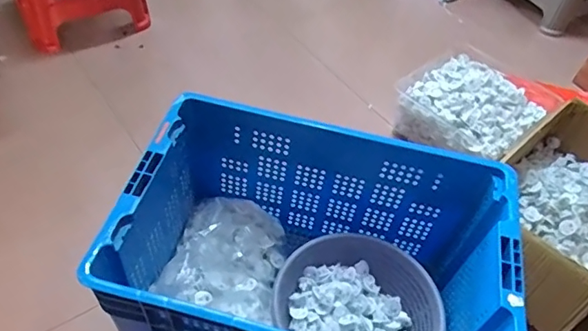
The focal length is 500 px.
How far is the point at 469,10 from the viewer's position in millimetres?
1770

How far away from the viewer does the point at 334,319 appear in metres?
0.883

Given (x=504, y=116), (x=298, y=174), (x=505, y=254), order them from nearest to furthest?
(x=505, y=254) < (x=298, y=174) < (x=504, y=116)

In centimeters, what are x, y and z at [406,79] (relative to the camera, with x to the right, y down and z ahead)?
(27.5, -20.9, 126.1)

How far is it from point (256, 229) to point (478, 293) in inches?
16.16

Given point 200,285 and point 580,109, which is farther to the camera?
point 580,109

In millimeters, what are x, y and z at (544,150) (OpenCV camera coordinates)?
(622, -35, 1282)

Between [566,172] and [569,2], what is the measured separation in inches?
28.59

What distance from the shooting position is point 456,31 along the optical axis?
1.752m

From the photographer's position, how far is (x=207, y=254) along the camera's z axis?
90.1 cm

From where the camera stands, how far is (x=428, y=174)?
876 millimetres

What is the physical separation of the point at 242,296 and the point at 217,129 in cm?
30.0

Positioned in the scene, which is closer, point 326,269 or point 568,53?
point 326,269

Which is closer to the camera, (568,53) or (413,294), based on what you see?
(413,294)

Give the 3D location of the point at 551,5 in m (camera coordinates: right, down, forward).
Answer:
(0.800, -0.495, 1.635)

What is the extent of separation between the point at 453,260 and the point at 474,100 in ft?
1.455

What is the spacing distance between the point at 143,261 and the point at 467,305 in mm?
522

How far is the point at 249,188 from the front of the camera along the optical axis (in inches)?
40.05

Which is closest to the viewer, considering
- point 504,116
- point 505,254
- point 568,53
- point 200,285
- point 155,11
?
point 505,254

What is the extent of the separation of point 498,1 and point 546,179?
0.910 meters

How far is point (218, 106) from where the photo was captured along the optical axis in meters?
0.862

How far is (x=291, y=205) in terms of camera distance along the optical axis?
40.20 inches

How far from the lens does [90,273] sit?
66.1 centimetres
